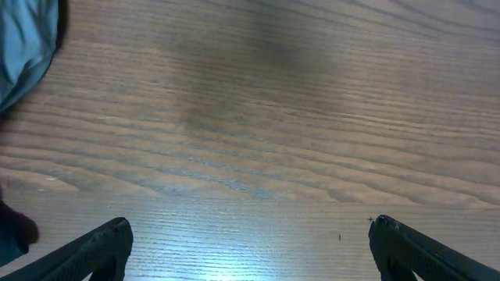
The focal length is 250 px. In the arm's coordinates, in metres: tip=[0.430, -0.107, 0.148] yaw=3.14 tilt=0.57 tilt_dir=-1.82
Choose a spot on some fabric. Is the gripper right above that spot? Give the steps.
Fabric: at (28, 16)
Going straight down, the gripper lands at: (226, 189)
Offset right in the picture ≈ -0.162 m
Offset up in the picture ≈ 0.142 m
Picture right, in the arm's axes = (cos(yaw), sin(yaw)) = (cos(3.14), sin(3.14)) = (-1.000, 0.002)
Picture up, in the arm's axes = (-sin(yaw), cos(yaw)) = (-0.002, -1.000)
Move = offset right * picture right + offset up * picture up = -0.162 * (-1.000, 0.002) + 0.142 * (-0.002, -1.000) = (0.162, -0.142) m
Target = tip + move = (0.430, -0.107) + (0.162, -0.142) = (0.592, -0.249) m
Distance to move = sqrt(0.162^2 + (-0.142)^2) = 0.215 m
Lined up (within 0.02 m)? 0.215 >= 0.02, so no
